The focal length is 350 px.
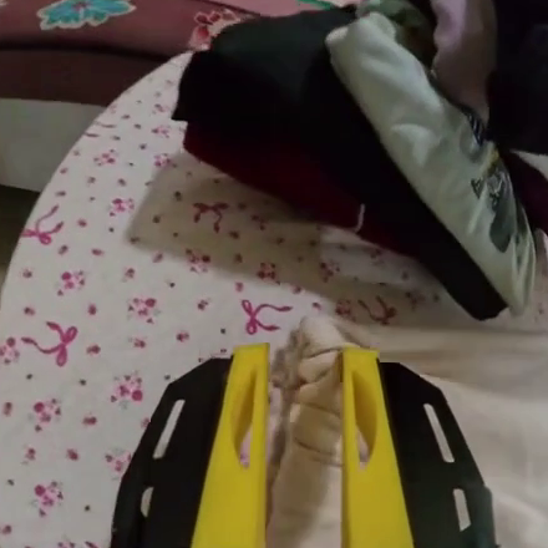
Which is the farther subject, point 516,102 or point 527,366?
point 527,366

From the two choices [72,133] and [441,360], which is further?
[72,133]

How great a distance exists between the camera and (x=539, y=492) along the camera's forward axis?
7.08 inches

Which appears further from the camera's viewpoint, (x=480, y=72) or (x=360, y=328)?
(x=360, y=328)

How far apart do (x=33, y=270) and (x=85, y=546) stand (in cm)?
14.1

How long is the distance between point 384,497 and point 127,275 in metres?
0.165

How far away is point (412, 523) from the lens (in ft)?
0.180

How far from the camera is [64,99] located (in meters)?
0.508

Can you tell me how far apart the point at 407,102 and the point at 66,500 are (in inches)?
9.35

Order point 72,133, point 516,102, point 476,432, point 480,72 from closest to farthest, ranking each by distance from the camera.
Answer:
point 516,102 → point 480,72 → point 476,432 → point 72,133

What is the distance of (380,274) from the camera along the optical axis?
23.3 centimetres

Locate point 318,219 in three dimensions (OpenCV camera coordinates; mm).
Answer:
(29, -37, 236)

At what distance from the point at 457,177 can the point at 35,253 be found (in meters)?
0.231

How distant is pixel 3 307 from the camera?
15.6 centimetres

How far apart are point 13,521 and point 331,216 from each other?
9.34 inches

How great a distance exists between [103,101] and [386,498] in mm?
635

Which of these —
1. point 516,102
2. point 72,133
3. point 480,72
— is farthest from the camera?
point 72,133

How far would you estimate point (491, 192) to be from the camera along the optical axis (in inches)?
7.35

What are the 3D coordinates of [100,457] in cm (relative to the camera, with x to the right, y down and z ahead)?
(-8.2, 7.9, 13.4)

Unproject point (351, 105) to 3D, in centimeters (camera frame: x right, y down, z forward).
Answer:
(3.5, -8.1, 15.7)

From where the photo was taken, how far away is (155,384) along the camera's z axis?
158mm

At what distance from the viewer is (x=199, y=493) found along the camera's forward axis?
6.5cm

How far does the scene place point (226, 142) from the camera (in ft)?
0.603
